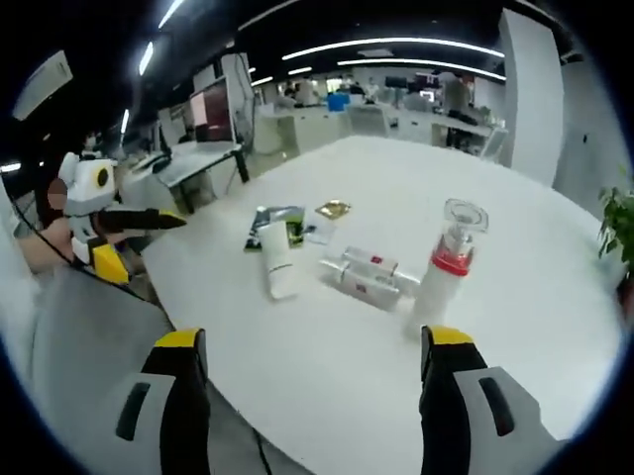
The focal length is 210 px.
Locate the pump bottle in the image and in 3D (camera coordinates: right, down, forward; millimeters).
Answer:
(443,267), at (108, 24, 150)

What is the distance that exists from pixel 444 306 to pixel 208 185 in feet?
6.743

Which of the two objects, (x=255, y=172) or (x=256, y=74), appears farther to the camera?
(x=256, y=74)

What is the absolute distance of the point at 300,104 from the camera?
14.097 ft

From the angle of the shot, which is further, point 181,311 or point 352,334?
point 181,311

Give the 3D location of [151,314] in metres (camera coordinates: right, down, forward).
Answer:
(-0.286, 0.133, 0.270)

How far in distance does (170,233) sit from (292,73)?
17.955 feet

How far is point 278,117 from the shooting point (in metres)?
2.987

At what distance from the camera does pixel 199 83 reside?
10.159 feet

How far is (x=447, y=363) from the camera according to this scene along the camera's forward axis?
64mm

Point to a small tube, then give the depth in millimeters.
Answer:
(369, 279), 270 millimeters

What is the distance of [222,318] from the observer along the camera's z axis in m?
0.275

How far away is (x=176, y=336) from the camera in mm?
84

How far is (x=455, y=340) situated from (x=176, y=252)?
1.705 feet

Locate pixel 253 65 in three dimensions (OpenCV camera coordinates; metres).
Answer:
(-1.482, -4.240, 3.692)

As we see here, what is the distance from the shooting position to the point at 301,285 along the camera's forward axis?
0.313 metres

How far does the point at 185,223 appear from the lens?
0.273 m

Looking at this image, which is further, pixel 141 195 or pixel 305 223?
pixel 141 195

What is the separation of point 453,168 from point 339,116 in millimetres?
2097
